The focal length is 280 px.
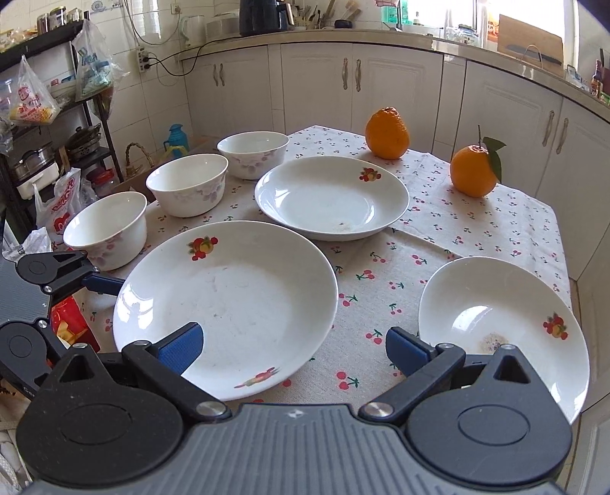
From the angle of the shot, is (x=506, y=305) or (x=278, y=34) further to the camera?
(x=278, y=34)

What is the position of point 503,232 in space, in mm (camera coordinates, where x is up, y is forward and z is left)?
(40, 314, -286)

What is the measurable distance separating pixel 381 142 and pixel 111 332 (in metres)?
0.471

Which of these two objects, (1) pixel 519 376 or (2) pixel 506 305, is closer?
(1) pixel 519 376

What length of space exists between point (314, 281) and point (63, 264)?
0.224 metres

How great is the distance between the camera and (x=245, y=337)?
212mm

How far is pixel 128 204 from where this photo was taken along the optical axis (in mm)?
300

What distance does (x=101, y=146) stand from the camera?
1.192 m

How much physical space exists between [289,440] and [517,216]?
469mm

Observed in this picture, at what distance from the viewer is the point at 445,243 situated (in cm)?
29.7

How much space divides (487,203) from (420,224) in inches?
6.43

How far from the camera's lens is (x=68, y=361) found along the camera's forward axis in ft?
0.199

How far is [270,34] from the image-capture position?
1000 millimetres

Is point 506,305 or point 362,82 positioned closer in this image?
point 506,305

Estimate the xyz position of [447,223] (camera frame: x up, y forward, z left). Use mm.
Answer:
(49, 326, -196)

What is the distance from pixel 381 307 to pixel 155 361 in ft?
0.650

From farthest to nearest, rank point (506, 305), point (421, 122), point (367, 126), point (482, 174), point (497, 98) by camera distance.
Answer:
point (421, 122)
point (497, 98)
point (367, 126)
point (482, 174)
point (506, 305)

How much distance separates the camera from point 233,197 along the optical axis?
1.228 ft

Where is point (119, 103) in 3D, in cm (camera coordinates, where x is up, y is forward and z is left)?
(95.3, 127.2, 105.6)

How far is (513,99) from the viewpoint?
63.6 centimetres

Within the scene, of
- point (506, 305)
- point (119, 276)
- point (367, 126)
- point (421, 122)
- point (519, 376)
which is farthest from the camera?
point (421, 122)

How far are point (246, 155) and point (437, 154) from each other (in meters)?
0.919

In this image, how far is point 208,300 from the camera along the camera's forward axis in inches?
9.35
